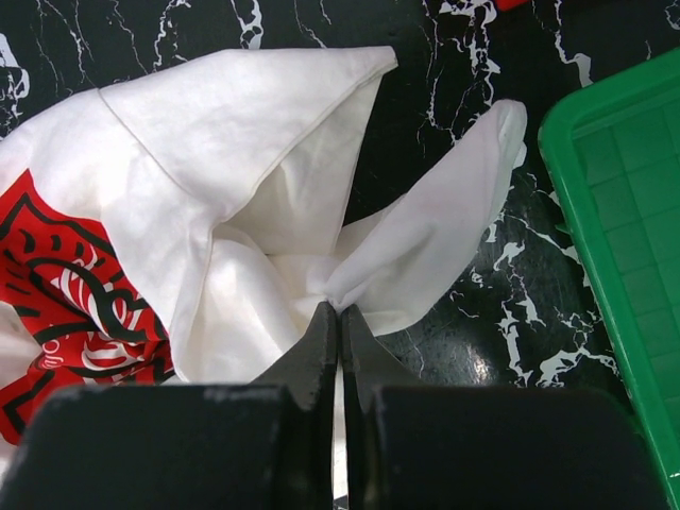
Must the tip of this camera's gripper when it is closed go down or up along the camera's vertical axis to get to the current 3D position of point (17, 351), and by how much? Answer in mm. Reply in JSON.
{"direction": "down", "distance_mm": 39}

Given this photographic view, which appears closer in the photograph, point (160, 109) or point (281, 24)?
point (160, 109)

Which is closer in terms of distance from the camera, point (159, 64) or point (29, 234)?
point (29, 234)

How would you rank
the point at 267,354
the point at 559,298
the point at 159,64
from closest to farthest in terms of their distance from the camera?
1. the point at 267,354
2. the point at 559,298
3. the point at 159,64

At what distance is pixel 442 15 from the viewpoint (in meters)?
0.237

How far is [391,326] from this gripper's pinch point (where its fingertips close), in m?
0.023

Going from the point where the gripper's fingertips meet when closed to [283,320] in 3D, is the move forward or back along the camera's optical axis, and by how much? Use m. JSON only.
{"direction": "forward", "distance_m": 0.032}

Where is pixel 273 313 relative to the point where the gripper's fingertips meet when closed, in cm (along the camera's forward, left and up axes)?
(3.4, 2.9, -0.4)

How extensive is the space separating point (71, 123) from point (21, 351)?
0.493ft

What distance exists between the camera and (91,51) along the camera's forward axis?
28.9 cm

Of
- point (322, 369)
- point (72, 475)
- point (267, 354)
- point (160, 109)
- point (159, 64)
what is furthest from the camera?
point (159, 64)

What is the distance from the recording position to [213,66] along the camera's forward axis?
22.8 cm

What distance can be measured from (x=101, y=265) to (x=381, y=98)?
20.4 centimetres

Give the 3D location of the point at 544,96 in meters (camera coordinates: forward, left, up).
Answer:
(0.233, -0.113, 0.092)

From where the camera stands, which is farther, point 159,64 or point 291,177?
point 159,64

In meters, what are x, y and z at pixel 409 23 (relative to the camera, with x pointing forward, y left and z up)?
(0.241, -0.038, 0.138)

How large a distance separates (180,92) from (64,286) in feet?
0.466

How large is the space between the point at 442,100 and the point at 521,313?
0.455 ft

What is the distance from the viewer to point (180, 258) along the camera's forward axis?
205mm

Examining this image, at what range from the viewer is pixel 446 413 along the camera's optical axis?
3.3 cm

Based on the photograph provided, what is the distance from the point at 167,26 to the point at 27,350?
231mm

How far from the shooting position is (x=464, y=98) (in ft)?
0.795

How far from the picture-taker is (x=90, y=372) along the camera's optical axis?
26.2cm

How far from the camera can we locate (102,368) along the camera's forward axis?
26.2 centimetres

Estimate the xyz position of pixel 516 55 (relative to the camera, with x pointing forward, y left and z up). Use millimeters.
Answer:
(232, -97, 115)

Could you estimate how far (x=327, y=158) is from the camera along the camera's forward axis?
24.5 centimetres

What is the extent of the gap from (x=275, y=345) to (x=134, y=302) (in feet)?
0.428
